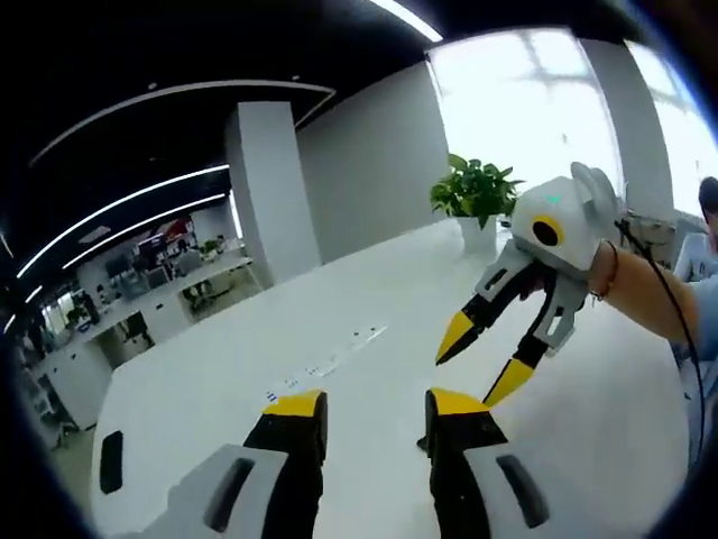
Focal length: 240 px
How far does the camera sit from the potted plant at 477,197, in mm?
679 millimeters
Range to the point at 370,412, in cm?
26 centimeters
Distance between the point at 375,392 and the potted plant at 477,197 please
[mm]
664 millimeters
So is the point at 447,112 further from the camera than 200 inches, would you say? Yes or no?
no
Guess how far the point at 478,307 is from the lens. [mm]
191 millimeters
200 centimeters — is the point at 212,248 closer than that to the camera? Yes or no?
no
